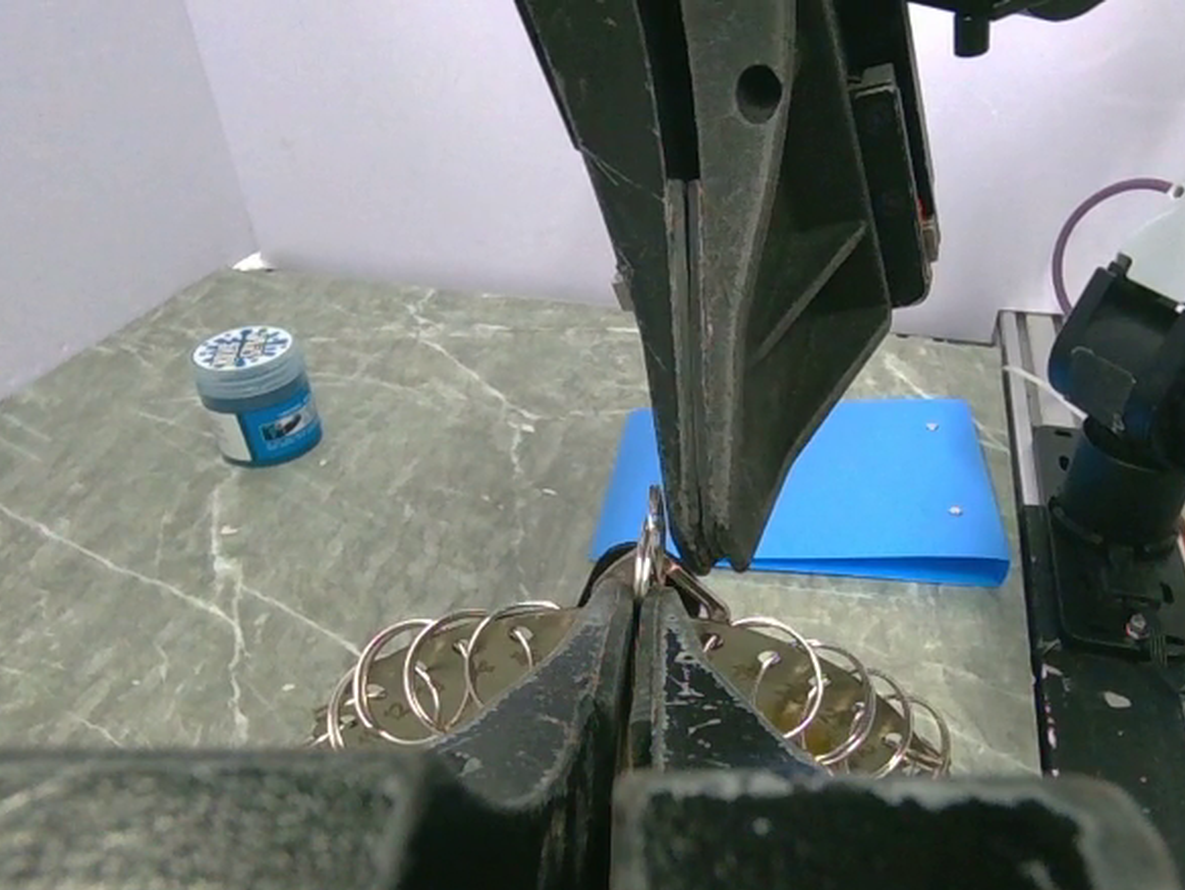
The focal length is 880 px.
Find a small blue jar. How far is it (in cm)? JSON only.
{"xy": [247, 361], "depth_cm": 53.1}
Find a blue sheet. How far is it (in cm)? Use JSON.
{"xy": [888, 469], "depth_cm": 52.9}
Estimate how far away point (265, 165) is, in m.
0.81
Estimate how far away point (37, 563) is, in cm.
48.8
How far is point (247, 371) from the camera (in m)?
0.53
